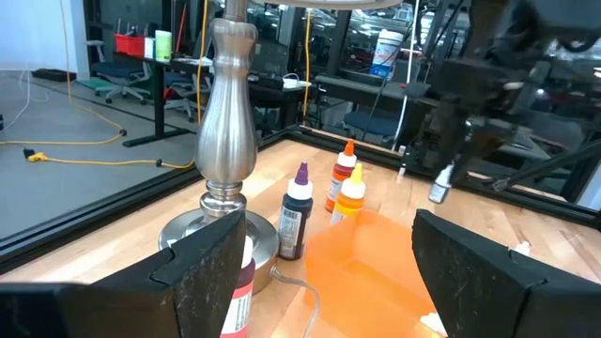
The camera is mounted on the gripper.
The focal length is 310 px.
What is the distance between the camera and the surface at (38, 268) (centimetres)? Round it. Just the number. 29
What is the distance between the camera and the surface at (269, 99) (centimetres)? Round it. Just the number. 217
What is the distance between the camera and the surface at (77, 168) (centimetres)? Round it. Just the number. 200
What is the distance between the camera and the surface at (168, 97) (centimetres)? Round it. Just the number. 351
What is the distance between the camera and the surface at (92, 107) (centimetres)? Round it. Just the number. 312
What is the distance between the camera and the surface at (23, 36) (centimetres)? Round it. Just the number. 303
